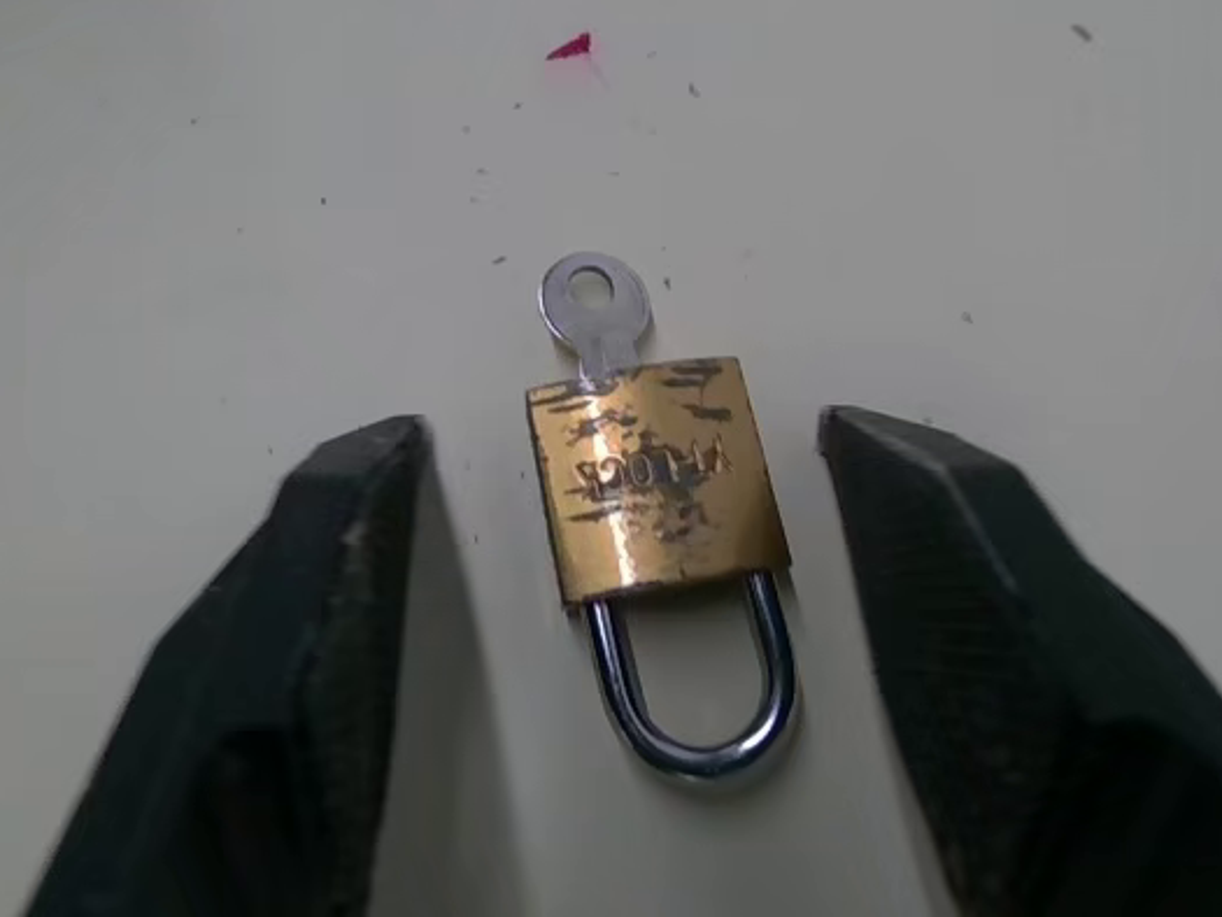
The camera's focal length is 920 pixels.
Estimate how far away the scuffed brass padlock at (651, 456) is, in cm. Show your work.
Real span ≈ 5.9 cm
Endpoints: (614, 258), (713, 777)
Apparent span = √((713 − 614)² + (777 − 258)²) = 528 px
Distance = focal length × real span / apparent span = 920 × 5.9 / 528 = 10.3 cm
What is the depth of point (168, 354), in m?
0.11
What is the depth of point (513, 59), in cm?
12.9
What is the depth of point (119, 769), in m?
0.06
